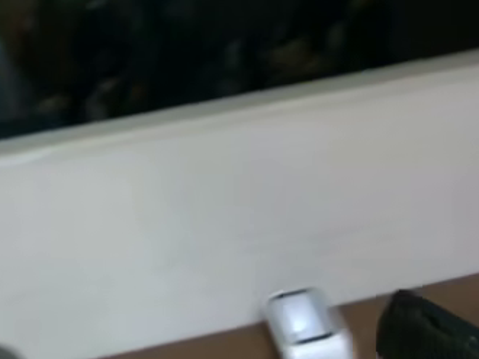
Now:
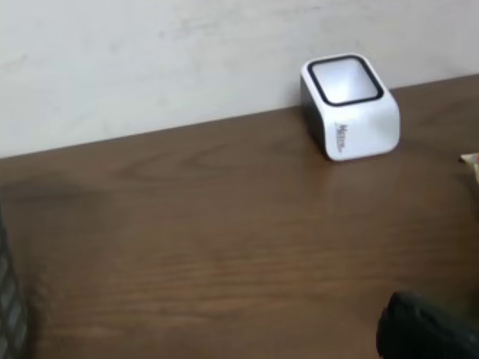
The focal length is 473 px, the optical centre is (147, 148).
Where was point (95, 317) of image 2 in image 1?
out of view
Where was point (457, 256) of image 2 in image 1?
out of view
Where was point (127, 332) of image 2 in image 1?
out of view
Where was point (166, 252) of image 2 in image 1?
out of view
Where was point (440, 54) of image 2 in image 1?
[380, 275]
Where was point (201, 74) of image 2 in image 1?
[181, 300]
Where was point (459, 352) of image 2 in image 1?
on the gripper
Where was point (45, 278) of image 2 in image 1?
out of view
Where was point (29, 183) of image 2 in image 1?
out of view
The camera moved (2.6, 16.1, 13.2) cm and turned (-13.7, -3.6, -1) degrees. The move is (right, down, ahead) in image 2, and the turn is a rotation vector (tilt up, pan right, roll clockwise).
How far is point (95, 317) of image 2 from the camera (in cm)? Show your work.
Same point in image 1: out of view, so can't triangulate
Estimated depth ~ 41.9 cm
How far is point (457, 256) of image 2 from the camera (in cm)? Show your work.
Same point in image 1: out of view, so can't triangulate
Estimated depth ~ 40.8 cm
